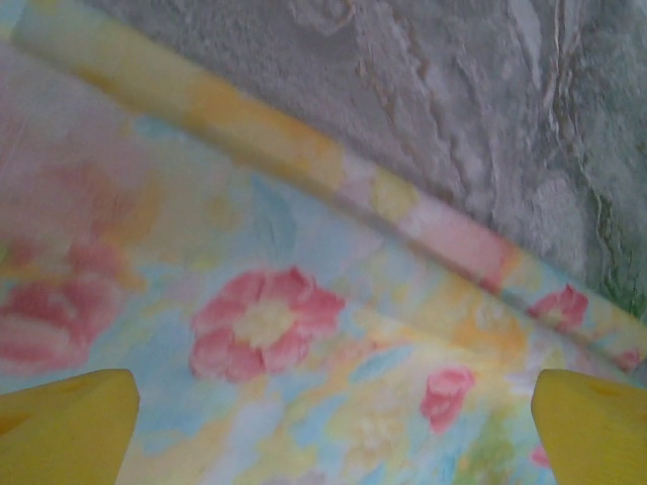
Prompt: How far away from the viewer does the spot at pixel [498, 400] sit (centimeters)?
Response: I'd say 19.7 cm.

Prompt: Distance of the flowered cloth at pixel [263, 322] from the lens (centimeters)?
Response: The depth is 13.6 cm.

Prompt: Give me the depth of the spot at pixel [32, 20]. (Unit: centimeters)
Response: It's roughly 9.2 cm from the lens.

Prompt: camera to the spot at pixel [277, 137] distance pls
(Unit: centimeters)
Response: It's roughly 11.7 cm from the lens.

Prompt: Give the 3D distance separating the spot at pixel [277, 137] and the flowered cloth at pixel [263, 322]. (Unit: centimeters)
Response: Roughly 6.2 cm in a straight line.

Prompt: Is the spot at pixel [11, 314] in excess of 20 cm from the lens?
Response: no

